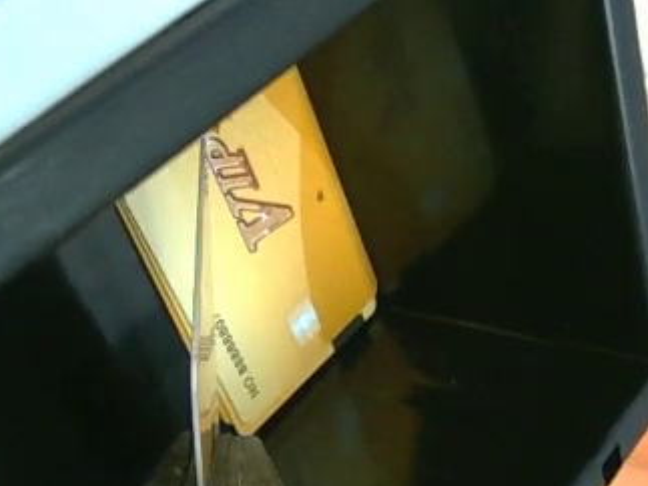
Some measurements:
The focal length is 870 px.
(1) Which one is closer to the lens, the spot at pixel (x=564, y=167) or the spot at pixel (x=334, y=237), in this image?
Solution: The spot at pixel (x=564, y=167)
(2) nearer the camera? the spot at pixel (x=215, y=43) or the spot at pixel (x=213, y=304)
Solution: The spot at pixel (x=215, y=43)
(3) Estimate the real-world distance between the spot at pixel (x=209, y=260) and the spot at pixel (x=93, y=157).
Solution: 0.103 m
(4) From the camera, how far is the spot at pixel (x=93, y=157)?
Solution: 0.080 m
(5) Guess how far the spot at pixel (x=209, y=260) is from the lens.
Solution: 0.182 m
